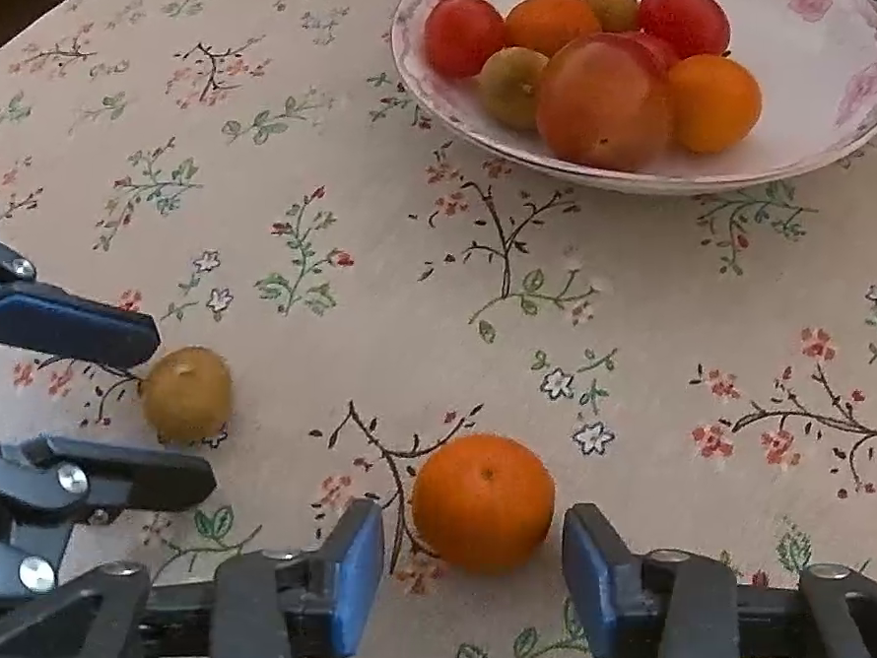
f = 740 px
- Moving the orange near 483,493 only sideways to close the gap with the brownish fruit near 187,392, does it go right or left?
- left
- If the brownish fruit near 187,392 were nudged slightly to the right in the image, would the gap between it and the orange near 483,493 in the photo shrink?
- yes
